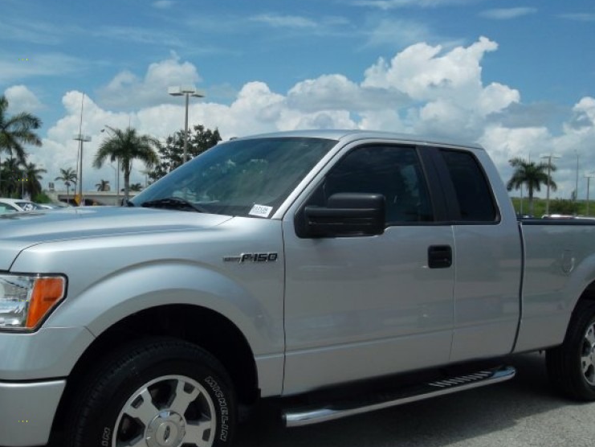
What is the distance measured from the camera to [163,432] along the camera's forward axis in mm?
3154

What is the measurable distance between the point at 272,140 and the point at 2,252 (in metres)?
1.94

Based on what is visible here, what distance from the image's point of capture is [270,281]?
11.5ft

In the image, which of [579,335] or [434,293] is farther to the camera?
[579,335]

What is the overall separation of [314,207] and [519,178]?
3138 inches

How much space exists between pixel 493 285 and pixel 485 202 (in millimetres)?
567

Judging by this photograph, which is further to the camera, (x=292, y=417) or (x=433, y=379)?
(x=433, y=379)

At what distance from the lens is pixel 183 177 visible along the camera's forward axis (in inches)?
176

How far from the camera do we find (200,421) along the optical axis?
3305mm

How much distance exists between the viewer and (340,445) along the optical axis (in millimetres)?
4275

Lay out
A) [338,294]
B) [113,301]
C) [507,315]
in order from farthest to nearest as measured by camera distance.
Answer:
[507,315] → [338,294] → [113,301]

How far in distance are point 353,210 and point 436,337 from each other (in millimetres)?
1194

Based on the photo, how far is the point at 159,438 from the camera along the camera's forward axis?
314cm

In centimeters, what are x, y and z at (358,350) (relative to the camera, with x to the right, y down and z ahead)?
(34, 70, 387)

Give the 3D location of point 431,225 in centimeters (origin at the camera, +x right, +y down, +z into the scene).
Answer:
(82, 1, 428)

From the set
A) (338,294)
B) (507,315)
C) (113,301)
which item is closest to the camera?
(113,301)

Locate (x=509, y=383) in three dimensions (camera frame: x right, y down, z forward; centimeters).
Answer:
(181, 136, 606)

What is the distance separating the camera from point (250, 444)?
4256 millimetres

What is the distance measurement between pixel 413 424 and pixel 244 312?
77.2 inches

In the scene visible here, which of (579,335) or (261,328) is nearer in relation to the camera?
(261,328)

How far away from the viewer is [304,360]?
12.0 feet

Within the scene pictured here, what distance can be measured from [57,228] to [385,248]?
1.79 meters

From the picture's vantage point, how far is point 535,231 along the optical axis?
4891mm
